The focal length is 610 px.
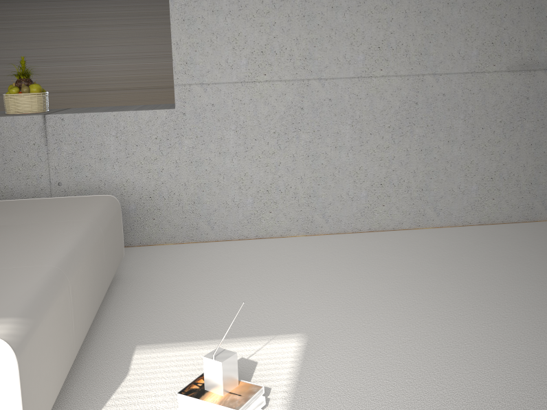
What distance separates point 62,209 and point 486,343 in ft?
7.65

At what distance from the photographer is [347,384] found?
251cm

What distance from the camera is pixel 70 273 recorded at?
99.4 inches

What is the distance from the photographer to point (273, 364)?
2.70 m

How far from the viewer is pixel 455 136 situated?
466 centimetres

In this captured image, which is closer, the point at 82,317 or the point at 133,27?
the point at 82,317

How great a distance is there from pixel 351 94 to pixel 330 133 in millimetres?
331

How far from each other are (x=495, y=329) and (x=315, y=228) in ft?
6.32

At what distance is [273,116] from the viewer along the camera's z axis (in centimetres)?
448

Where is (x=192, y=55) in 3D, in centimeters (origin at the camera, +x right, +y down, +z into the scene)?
(-59, -109, 432)

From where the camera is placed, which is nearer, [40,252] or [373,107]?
[40,252]

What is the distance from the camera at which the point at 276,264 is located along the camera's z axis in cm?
403

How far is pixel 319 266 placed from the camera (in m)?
3.97

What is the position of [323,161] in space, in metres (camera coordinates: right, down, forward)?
(0.38, -0.33, 4.59)

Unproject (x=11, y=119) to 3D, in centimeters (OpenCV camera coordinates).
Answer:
(-188, -61, 429)

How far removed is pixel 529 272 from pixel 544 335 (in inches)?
35.7

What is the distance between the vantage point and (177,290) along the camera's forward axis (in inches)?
142

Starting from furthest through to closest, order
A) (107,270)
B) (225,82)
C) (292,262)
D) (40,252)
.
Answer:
(225,82)
(292,262)
(107,270)
(40,252)

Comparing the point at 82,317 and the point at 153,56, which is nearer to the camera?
the point at 82,317

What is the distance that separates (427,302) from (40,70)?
6.66 meters

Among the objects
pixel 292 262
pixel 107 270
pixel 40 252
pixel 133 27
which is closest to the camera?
pixel 40 252

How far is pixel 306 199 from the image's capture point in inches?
183

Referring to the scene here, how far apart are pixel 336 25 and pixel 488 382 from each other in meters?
2.79
